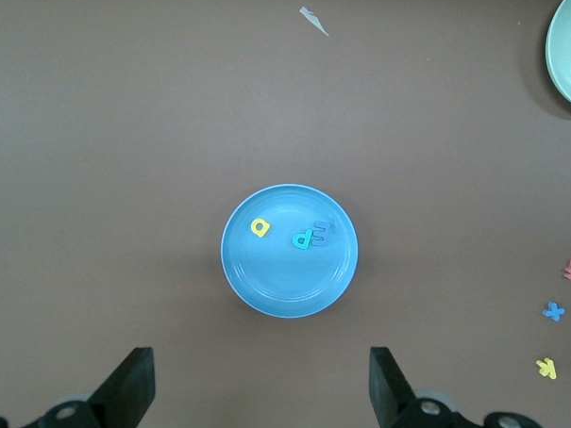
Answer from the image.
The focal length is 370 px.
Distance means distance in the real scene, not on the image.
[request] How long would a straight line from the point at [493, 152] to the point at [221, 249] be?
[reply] 42.6 cm
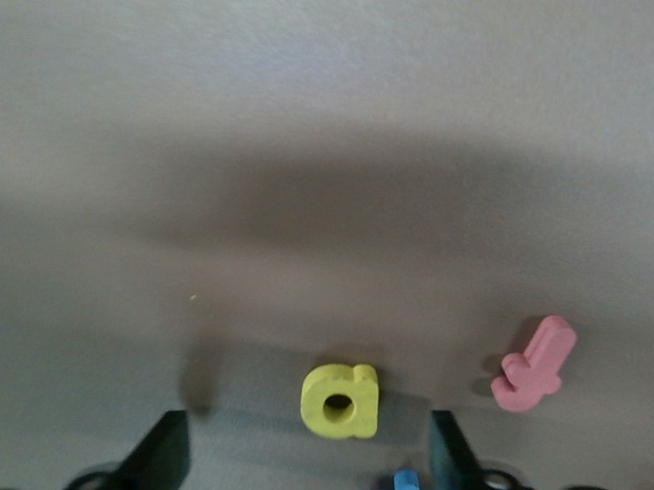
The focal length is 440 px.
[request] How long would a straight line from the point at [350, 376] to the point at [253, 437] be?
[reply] 4.4 cm
